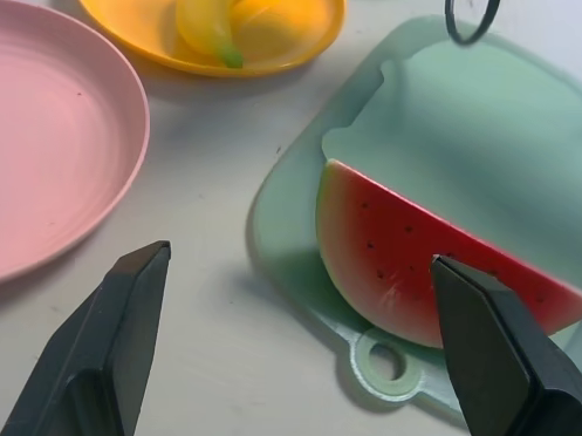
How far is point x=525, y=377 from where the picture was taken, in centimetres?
Around 8.2 cm.
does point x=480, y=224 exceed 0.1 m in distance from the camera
Yes.
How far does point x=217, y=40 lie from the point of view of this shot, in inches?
Around 12.3 in.
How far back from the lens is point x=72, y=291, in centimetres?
Around 22.0 cm.
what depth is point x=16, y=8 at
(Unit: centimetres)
Around 28.5 cm.
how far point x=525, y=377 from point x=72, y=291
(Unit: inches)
Around 8.0 in.
